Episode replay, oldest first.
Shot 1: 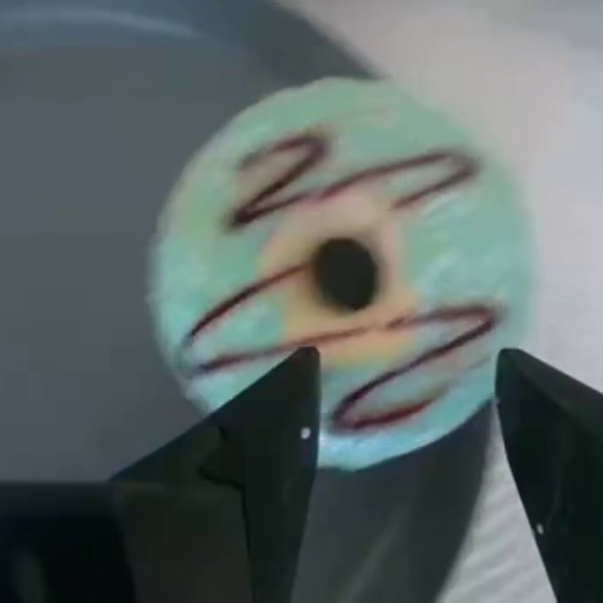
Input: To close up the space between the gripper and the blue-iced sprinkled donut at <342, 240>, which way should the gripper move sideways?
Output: Left.
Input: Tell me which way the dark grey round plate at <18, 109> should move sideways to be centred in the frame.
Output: Right.
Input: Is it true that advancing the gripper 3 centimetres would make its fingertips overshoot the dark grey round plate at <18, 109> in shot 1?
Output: Nope.
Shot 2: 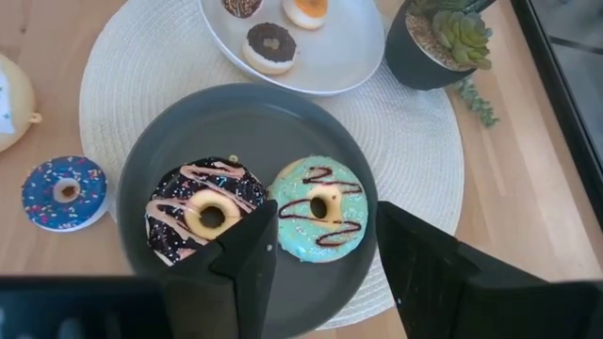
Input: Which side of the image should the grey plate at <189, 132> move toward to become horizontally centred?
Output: Right.
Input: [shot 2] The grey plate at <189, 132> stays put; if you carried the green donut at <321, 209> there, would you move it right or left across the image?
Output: Left.
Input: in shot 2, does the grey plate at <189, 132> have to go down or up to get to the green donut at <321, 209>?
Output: Down.
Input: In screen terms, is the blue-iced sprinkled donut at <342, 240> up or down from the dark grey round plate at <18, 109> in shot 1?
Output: Down.
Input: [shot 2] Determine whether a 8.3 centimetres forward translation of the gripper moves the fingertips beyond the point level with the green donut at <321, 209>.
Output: Nope.
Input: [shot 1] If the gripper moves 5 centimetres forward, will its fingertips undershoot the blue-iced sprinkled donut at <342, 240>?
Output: Nope.
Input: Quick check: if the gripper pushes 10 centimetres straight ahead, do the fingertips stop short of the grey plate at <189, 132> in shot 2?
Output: Yep.
